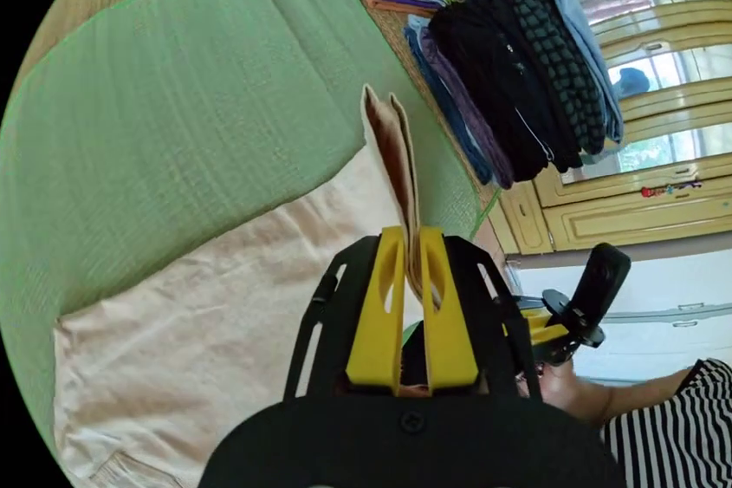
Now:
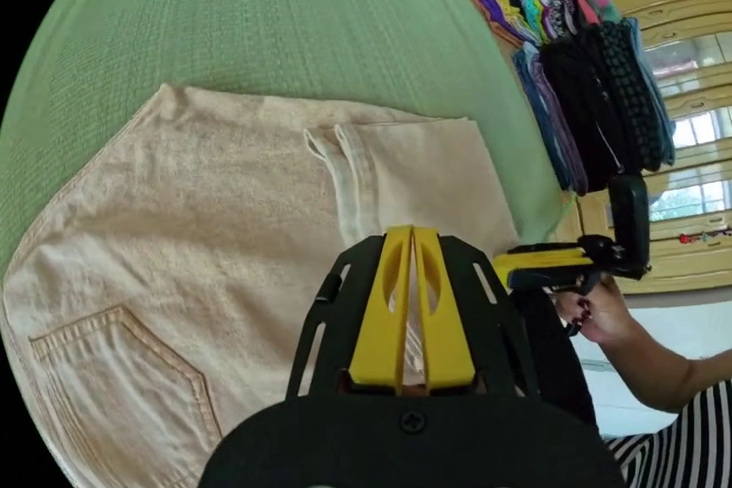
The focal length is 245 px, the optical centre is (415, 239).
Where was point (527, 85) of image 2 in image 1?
[423, 67]
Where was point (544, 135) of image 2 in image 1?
[452, 125]
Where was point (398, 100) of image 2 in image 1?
[207, 215]
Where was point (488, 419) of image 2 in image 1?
on the gripper
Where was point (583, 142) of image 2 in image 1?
[500, 127]
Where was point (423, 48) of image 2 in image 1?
[237, 108]
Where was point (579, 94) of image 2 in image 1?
[487, 70]
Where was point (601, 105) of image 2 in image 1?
[516, 80]
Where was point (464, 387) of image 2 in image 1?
on the gripper
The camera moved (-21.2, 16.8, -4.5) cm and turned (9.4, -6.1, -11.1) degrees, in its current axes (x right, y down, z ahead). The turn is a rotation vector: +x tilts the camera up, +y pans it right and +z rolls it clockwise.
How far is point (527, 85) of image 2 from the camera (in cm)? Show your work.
In image 1: (423, 67)
Lens distortion: too large to triangulate
Estimated depth ≈ 68.0 cm
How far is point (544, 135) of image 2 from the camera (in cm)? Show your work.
In image 1: (452, 125)
Lens distortion: too large to triangulate
Estimated depth ≈ 72.5 cm
